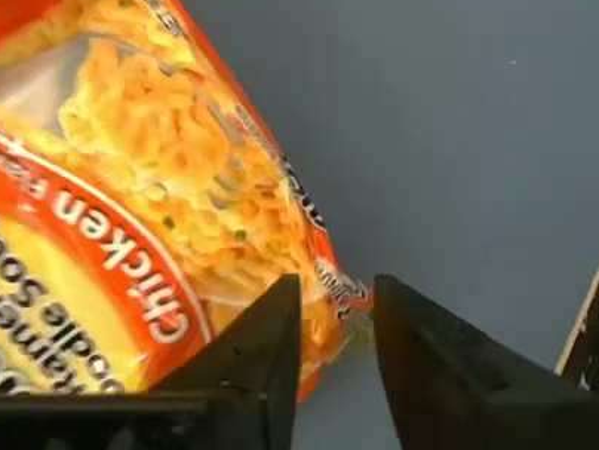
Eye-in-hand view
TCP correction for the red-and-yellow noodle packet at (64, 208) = 6.5cm to the left; 1.7cm up.
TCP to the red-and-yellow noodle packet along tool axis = 1.0cm.
